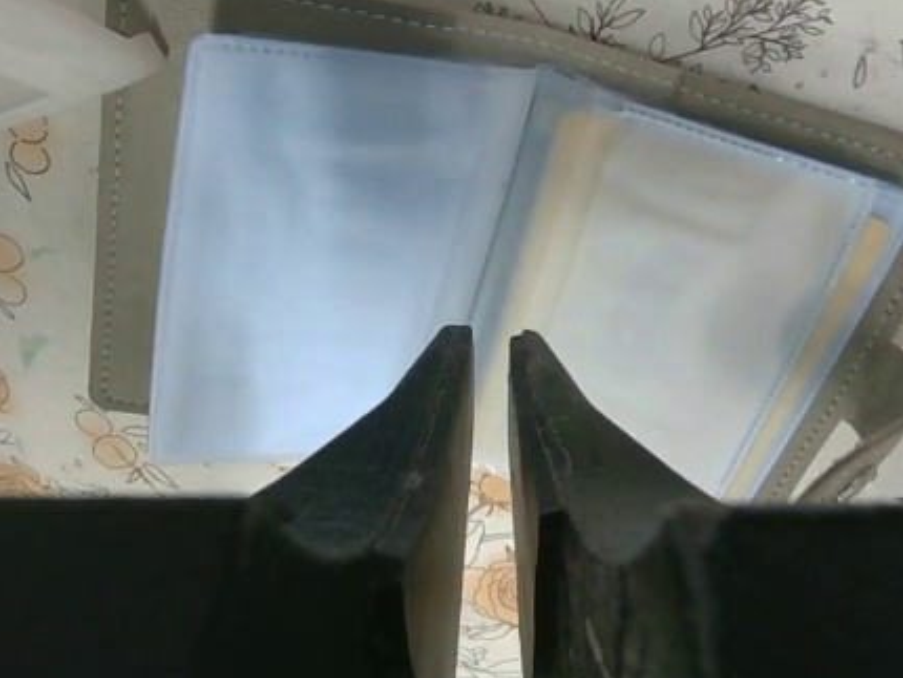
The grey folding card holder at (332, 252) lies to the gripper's left.
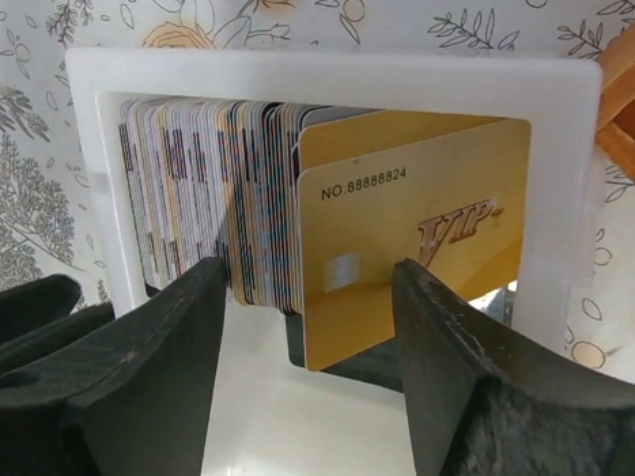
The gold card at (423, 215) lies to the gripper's right.
